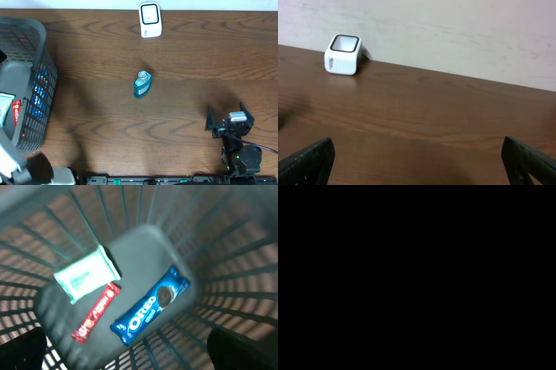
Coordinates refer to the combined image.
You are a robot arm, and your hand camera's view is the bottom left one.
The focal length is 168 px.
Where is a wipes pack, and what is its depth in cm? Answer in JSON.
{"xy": [86, 275], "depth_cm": 37.7}
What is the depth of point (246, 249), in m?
0.221
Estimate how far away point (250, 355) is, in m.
0.064
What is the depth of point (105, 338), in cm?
38.6
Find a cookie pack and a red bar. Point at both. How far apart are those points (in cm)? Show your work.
Cookie pack: at (150, 313), depth ≈ 36.5 cm
Red bar: at (97, 313), depth ≈ 38.6 cm
Gap in the image plane ≈ 12.0 cm
Depth gap = 38.6 − 36.5 = 2.1 cm
Distance = √(gap in the image plane² + depth gap²) = √(12.0² + 2.1²) = 12.2 cm
